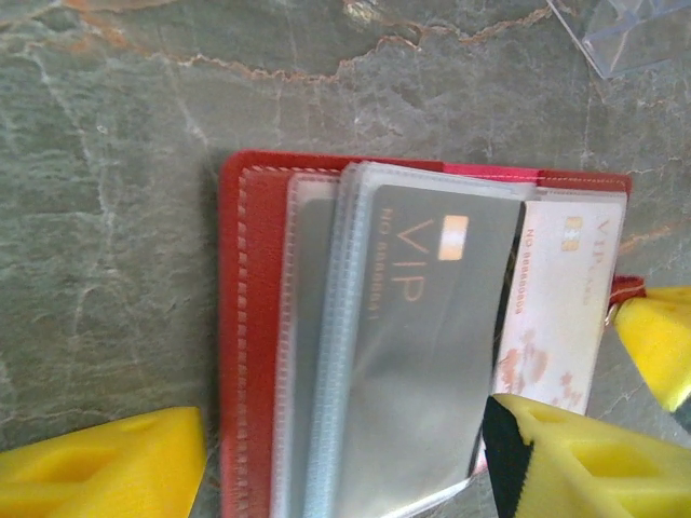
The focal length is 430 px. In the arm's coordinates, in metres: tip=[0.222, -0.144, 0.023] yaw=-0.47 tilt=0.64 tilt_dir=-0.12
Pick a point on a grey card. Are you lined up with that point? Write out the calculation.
Grey card: pixel (433, 313)
Going straight down, the gripper lands at: (345, 417)
Error right in the image ~ 0.025 m
Error up in the image ~ 0.018 m
Image right, in the arm's axes = (cos(yaw), sin(yaw)) = (cos(-0.47), sin(-0.47)) = (0.892, -0.453)
Image up, in the arm's axes = (-sin(yaw), cos(yaw)) = (0.453, 0.892)
Move = error right * image right + error up * image up = 0.025 * (0.892, -0.453) + 0.018 * (0.453, 0.892) = (0.030, 0.005) m
Target = tip + move = (0.222, -0.144) + (0.030, 0.005) = (0.252, -0.139) m
Distance to move = sqrt(0.030**2 + 0.005**2) = 0.030 m
Lined up (within 0.02 m)? 0.030 >= 0.02, so no
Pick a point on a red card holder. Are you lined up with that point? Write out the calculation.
Red card holder: pixel (252, 325)
Going straight down, the gripper lands at: (345, 417)
Error right in the image ~ -0.016 m
Error up in the image ~ 0.023 m
Image right, in the arm's axes = (cos(yaw), sin(yaw)) = (cos(-0.47), sin(-0.47)) = (0.892, -0.453)
Image up, in the arm's axes = (-sin(yaw), cos(yaw)) = (0.453, 0.892)
Move = error right * image right + error up * image up = -0.016 * (0.892, -0.453) + 0.023 * (0.453, 0.892) = (-0.004, 0.028) m
Target = tip + move = (0.222, -0.144) + (-0.004, 0.028) = (0.218, -0.116) m
Distance to move = sqrt((-0.004)**2 + 0.028**2) = 0.028 m
Lined up (within 0.02 m)? 0.028 >= 0.02, so no
